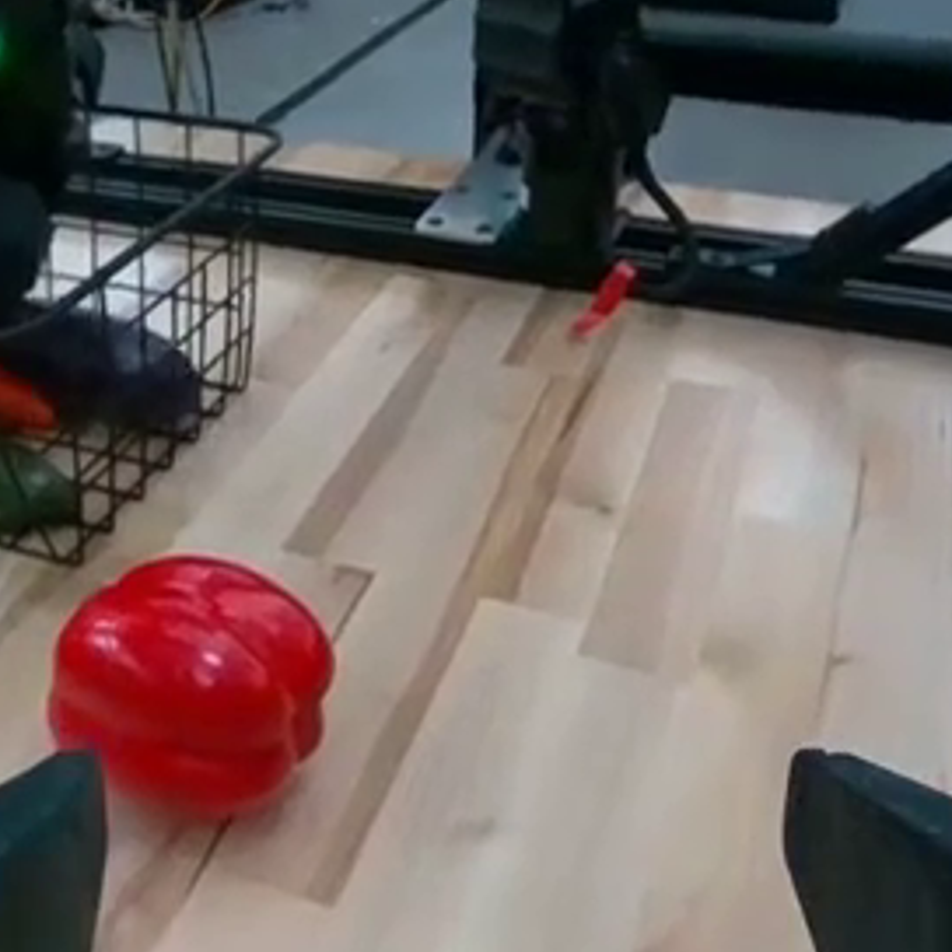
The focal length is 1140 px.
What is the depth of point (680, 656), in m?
0.43
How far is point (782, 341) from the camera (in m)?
0.61
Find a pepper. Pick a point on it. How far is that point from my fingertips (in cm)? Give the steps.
Where the fingertips would meet: pixel (454, 797), depth ≈ 11.0 cm
Pepper: pixel (194, 645), depth ≈ 33.8 cm
Ahead = object depth − fingertip depth = 33.8 − 11.0 = 22.8 cm
Right of the fingertips ≈ -5.6 cm
Down from the fingertips ≈ -0.5 cm
Straight-line distance = √(ahead² + right² + down²) = √(22.8² + (-5.6)² + (-0.5)²) = 23.5 cm
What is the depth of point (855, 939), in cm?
9.3
